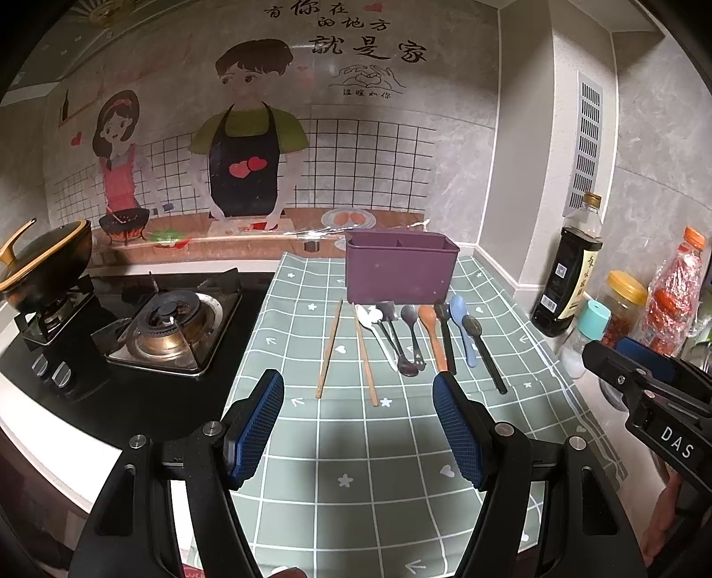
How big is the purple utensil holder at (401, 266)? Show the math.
Real span ≈ 18.4 cm
Edges: (345, 266), (454, 266)
Span in pixels = 454 - 345 = 109 px
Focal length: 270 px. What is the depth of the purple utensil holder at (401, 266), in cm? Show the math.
Depth = focal length * real span / span in pixels = 270 * 18.4 / 109 = 45.6 cm
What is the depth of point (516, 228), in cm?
45.0
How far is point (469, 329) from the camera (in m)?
0.413
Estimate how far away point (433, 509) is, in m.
0.186
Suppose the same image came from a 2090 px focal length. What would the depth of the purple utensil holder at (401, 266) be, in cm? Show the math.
Depth = focal length * real span / span in pixels = 2090 * 18.4 / 109 = 352.8 cm
